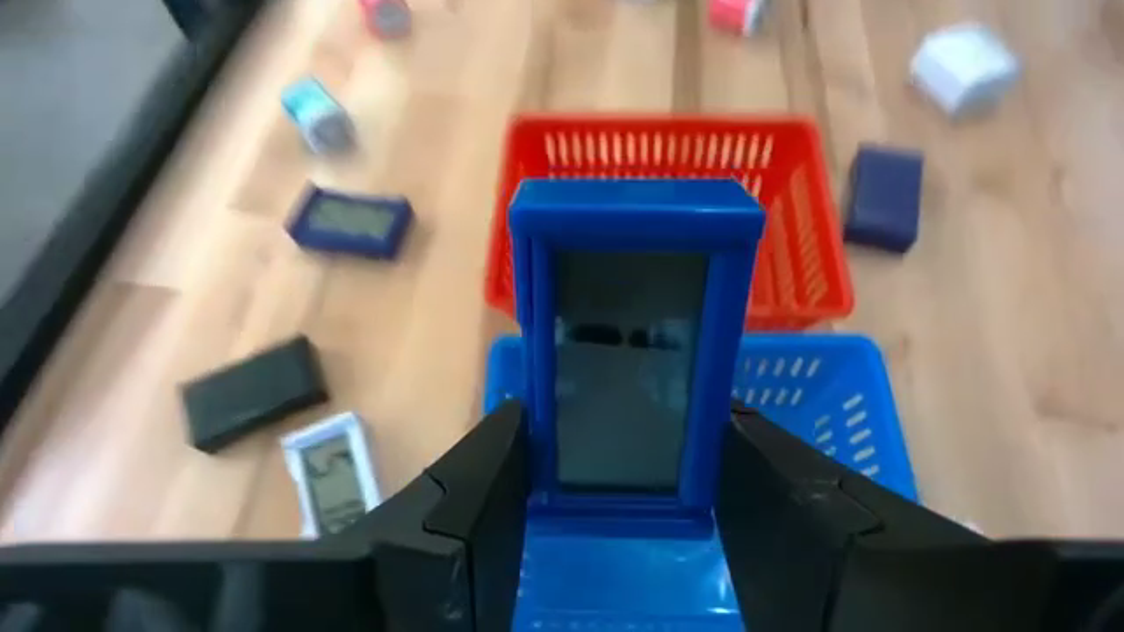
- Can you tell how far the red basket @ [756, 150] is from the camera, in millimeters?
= 303
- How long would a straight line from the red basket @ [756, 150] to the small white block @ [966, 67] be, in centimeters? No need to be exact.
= 16
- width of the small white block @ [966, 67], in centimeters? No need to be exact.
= 6
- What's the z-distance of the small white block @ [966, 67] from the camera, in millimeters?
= 338
